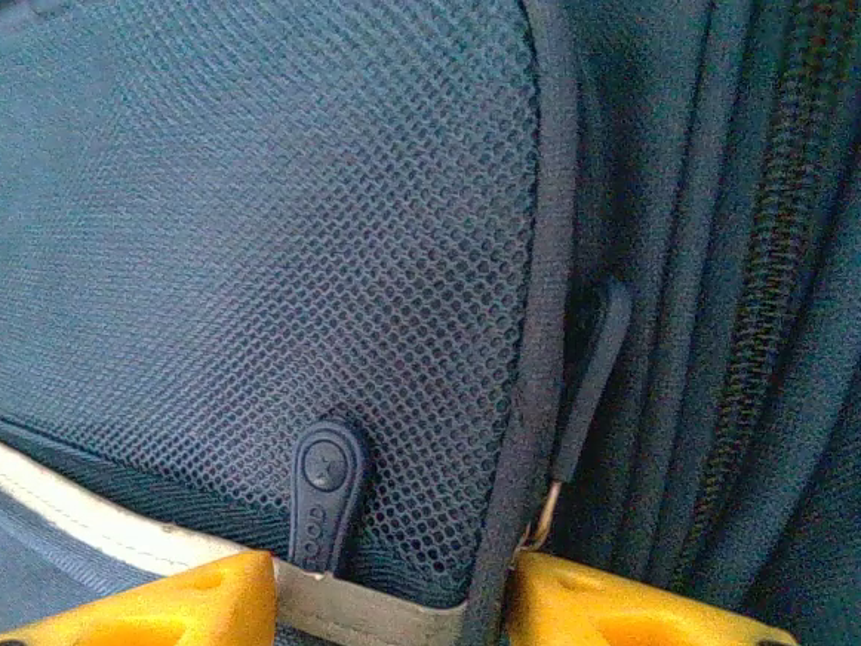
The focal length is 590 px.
**I'm aiming for the zip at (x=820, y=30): left or right from here?**
right

**Looking through the gripper camera, what's the vertical distance between the gripper's aim line and the zip in cm? Just the number. Count up as positive.**
7.8

**How far ahead of your fingertips is the zip, counting only the way the gripper faces in cm? Just the number.**
1.4

